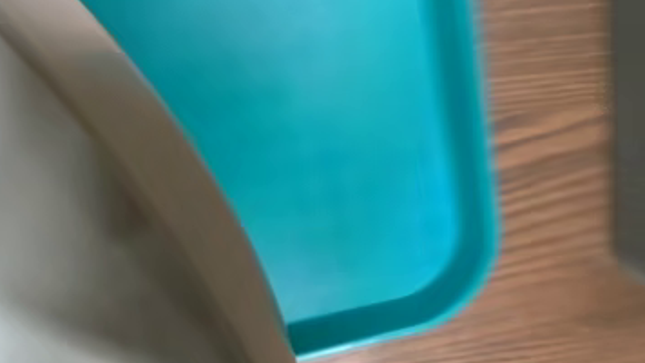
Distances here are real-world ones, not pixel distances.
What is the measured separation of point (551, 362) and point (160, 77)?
0.25m

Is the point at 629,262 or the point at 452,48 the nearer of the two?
the point at 452,48

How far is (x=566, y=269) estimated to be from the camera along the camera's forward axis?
30.5 centimetres

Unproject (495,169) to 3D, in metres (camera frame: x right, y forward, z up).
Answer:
(0.084, 0.290, 0.005)

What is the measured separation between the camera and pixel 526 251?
0.985 feet

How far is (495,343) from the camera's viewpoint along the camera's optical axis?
12.14 inches

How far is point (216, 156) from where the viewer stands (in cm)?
27.0

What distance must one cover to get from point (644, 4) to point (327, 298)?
0.19m

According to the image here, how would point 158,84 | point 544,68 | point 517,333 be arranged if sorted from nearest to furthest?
point 158,84 → point 544,68 → point 517,333

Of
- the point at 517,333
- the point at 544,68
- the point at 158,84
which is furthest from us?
the point at 517,333

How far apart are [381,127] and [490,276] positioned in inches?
3.78

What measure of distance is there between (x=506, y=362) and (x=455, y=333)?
35mm

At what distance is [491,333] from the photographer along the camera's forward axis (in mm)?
307

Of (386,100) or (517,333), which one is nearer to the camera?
(386,100)

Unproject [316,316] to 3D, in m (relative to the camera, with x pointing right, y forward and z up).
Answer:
(-0.003, 0.291, -0.068)

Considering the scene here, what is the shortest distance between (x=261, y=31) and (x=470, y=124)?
10.2 cm

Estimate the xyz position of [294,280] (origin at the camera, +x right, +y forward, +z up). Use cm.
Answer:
(-1.4, 28.6, -4.9)

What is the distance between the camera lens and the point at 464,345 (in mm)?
307

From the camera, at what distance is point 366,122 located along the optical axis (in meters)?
0.28

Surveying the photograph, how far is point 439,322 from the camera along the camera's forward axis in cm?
28.2

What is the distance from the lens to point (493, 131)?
0.29 metres

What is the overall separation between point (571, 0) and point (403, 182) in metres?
0.11

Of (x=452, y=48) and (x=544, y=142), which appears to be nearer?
(x=452, y=48)
